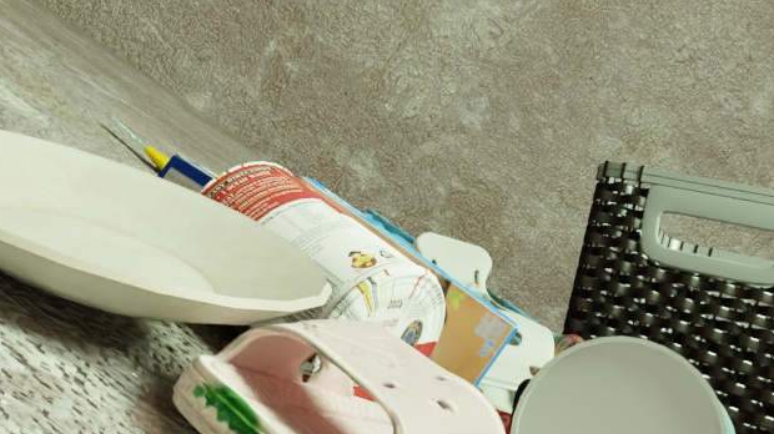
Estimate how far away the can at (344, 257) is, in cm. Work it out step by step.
Edge pixels: (215, 176), (437, 342)
True size ≈ 14.0 cm
Size in pixels = √((437 - 215)² + (342 - 176)²) = 277 px
Focal length ≈ 1150 px
Distance = focal length · true size / size in pixels = 1150 · 14.0 / 277 = 58.1 cm
